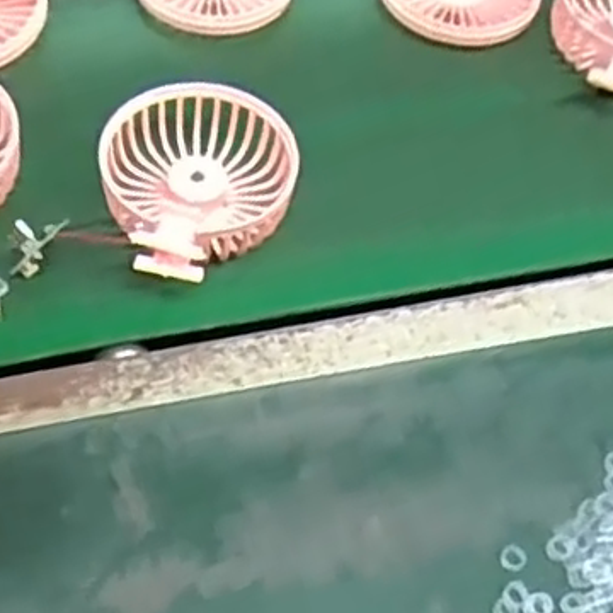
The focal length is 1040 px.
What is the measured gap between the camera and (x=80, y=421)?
411 millimetres

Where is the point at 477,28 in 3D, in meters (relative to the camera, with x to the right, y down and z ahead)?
(0.090, -0.148, 0.578)

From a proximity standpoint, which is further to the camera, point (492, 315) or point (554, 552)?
point (492, 315)

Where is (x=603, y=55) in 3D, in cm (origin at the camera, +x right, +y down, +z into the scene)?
(14.8, -12.5, 55.0)

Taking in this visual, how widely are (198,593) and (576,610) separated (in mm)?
141

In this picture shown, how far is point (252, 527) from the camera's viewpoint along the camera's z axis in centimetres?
39.6

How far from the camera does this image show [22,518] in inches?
14.95

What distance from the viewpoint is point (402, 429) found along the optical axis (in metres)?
0.429

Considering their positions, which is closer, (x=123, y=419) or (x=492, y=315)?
(x=123, y=419)

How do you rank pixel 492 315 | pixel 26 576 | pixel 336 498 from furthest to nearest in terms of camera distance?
pixel 492 315 → pixel 336 498 → pixel 26 576

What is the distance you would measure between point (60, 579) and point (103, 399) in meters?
0.080

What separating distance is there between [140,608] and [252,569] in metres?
0.045

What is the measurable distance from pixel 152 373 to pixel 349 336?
0.286 feet

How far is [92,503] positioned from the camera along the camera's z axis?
39.0 centimetres

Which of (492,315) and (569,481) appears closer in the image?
(569,481)

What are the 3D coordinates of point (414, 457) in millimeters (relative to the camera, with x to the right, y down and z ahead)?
(43, 61, 423)

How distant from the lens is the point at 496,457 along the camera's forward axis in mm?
428

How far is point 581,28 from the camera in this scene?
22.17 inches

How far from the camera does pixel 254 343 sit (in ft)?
1.459

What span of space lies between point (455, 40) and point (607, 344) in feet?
0.651

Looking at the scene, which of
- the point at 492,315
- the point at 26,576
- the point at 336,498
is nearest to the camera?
the point at 26,576

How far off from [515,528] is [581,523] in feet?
0.085

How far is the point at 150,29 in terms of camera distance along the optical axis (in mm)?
568
